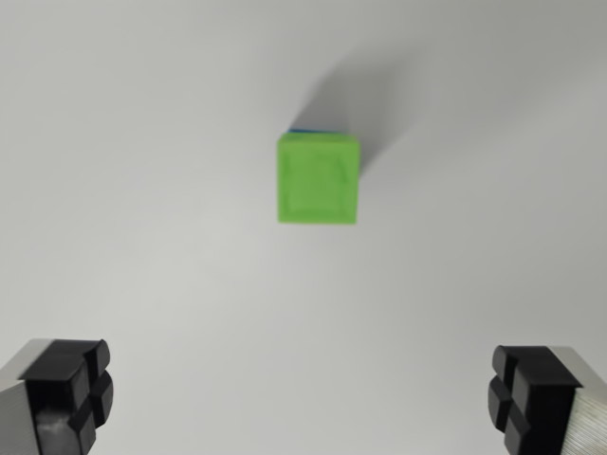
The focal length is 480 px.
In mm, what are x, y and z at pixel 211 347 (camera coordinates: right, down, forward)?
(-96, 115, 468)

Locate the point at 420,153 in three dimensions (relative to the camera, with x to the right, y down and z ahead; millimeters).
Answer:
(94, -65, 411)

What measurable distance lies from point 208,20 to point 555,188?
322mm

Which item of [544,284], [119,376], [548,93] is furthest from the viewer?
[119,376]

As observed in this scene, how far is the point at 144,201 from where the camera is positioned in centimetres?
42.8

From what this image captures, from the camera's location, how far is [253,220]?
0.430m

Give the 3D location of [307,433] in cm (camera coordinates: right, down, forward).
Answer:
(-0.3, 21.0, 49.5)

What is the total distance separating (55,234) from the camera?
43.8 centimetres

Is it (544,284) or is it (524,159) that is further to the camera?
(544,284)

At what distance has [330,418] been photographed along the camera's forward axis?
1.605ft

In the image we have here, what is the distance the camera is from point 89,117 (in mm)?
407

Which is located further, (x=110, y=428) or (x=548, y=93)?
(x=110, y=428)

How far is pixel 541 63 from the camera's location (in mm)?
388

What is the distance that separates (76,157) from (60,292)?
5.16 inches

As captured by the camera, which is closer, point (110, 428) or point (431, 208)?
point (431, 208)

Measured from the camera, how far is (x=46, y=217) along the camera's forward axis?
17.07 inches

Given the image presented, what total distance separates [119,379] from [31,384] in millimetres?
433

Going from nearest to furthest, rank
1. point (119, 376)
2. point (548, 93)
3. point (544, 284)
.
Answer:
point (548, 93) < point (544, 284) < point (119, 376)

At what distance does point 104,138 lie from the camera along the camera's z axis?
0.412 metres

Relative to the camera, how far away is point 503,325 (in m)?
0.456

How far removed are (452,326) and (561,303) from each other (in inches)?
3.94

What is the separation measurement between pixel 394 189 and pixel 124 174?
236 millimetres

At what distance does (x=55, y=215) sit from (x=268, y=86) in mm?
224
